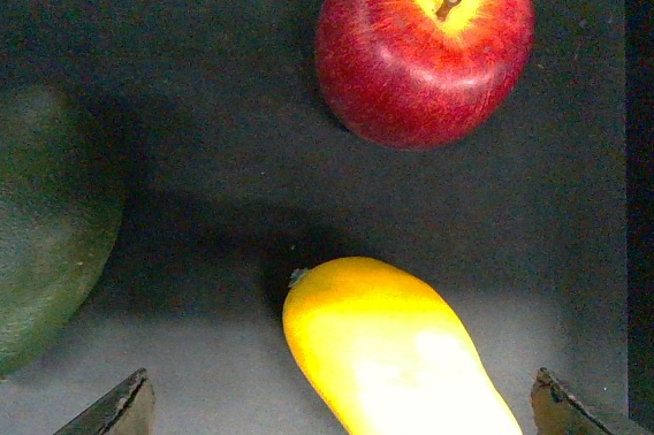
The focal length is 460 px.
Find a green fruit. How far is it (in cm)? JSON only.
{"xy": [25, 189], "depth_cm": 13.1}
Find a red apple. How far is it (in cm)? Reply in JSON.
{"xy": [415, 70], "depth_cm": 15.1}
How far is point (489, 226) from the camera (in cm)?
22.3
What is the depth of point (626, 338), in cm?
23.6
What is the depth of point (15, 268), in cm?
12.8
